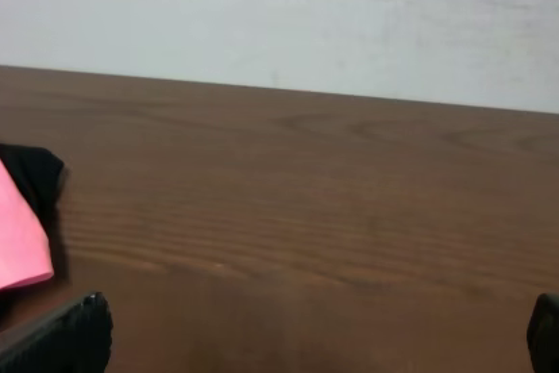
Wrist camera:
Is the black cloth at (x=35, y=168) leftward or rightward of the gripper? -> left
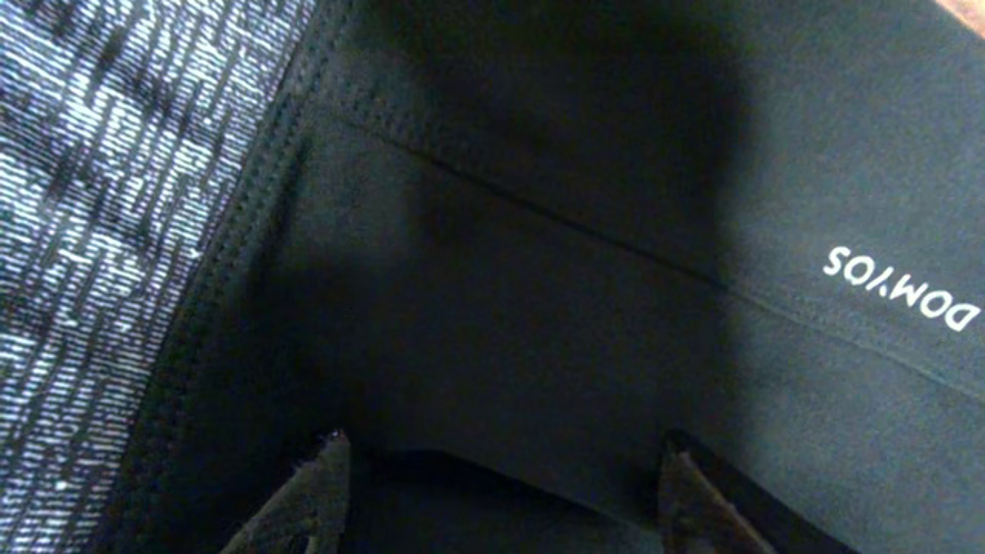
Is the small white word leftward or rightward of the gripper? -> right
